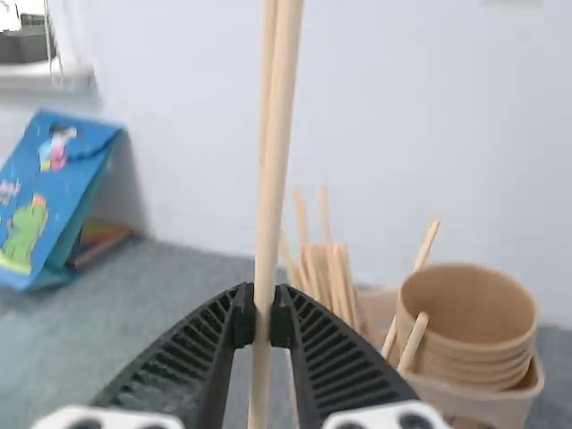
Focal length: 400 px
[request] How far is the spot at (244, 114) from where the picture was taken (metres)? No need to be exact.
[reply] 0.53
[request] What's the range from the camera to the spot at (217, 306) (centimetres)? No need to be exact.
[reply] 11
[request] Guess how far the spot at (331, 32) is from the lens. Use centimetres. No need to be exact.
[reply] 44
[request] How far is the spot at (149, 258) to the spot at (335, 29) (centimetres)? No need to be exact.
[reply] 40
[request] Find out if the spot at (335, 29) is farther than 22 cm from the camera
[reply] Yes.
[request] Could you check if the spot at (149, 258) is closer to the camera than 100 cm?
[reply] Yes.
